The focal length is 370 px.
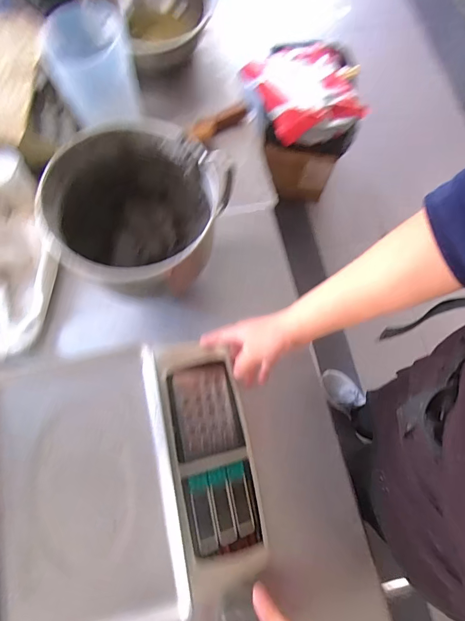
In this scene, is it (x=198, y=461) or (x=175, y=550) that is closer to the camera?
(x=175, y=550)

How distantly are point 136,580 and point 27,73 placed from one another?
827mm

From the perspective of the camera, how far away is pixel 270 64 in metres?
1.371

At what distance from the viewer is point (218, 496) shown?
538 millimetres

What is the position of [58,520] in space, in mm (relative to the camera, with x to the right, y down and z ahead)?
(-223, 269, 476)

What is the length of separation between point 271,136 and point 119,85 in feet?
2.496

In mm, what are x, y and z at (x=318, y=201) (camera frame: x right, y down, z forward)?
(383, -487, 1663)

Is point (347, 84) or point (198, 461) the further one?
point (347, 84)

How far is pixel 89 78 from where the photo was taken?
646 millimetres

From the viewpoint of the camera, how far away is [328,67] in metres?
1.392

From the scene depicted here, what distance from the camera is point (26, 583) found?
1.458 feet

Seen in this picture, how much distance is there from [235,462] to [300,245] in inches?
46.54

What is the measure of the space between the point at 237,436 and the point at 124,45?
71.2 centimetres

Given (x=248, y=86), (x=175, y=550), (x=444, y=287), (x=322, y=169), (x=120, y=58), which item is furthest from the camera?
(x=322, y=169)

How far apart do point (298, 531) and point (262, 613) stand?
18.3cm

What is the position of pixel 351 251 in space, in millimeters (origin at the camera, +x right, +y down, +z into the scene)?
(518, -258, 1617)

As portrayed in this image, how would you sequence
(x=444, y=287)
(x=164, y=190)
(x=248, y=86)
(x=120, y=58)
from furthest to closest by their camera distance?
(x=248, y=86)
(x=120, y=58)
(x=164, y=190)
(x=444, y=287)

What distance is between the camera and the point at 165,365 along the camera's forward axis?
538 millimetres

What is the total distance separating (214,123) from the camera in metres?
0.786

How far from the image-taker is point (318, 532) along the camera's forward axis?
0.619 m

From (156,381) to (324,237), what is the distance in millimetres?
1293

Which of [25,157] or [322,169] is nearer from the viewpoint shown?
[25,157]

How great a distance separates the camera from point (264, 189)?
29.91 inches
